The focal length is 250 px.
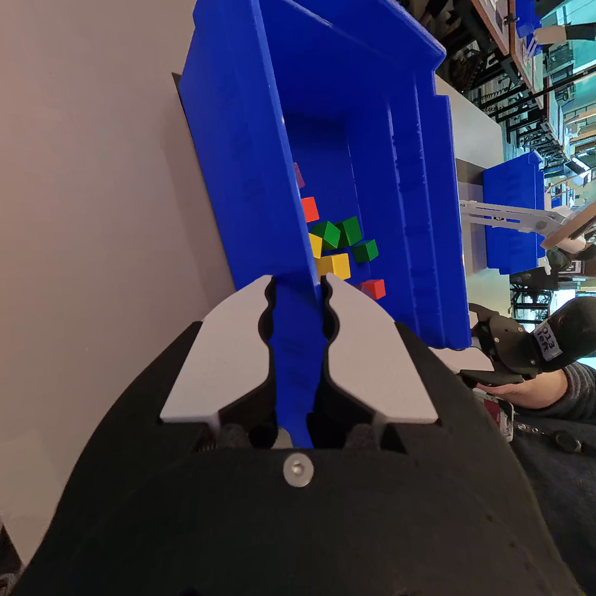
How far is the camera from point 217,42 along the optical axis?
12.0cm

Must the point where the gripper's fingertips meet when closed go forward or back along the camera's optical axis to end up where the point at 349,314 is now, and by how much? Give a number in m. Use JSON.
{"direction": "back", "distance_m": 0.047}

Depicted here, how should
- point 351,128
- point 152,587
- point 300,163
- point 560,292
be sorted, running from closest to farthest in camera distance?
point 152,587 → point 300,163 → point 351,128 → point 560,292

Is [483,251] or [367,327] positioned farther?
[483,251]

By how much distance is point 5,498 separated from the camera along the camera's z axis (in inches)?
4.68

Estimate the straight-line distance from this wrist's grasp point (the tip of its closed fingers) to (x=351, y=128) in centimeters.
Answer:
22.9

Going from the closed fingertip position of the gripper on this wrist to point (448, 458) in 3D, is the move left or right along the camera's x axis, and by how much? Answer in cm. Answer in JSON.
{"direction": "right", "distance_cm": 3.2}

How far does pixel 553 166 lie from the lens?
169.70 inches

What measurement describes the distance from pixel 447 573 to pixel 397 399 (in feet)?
0.106

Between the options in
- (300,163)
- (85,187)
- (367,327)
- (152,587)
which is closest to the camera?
(152,587)

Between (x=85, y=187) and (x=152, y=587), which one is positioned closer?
(x=152, y=587)

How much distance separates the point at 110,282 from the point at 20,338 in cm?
4.6

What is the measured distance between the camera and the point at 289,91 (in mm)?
208

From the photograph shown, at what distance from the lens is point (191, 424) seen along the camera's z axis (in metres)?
0.061

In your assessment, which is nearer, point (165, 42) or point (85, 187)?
point (85, 187)

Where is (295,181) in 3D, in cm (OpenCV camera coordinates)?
(-0.1, -5.3, 11.3)

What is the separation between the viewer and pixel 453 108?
51.8cm

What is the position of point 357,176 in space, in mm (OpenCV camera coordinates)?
(69, -141, 290)

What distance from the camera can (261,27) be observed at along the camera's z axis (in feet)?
0.334

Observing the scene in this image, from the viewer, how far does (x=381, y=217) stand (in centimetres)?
28.5

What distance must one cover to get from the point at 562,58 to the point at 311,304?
7.280 metres

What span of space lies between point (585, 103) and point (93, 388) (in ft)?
25.975

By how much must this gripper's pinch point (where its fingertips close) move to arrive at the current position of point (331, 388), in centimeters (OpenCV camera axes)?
(0.9, 3.6, -7.3)

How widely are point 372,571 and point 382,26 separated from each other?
10.65 inches

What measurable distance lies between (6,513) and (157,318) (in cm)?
11.0

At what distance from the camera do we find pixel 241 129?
0.415ft

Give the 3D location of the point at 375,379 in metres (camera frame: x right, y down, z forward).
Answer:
(0.022, 0.023, 0.071)
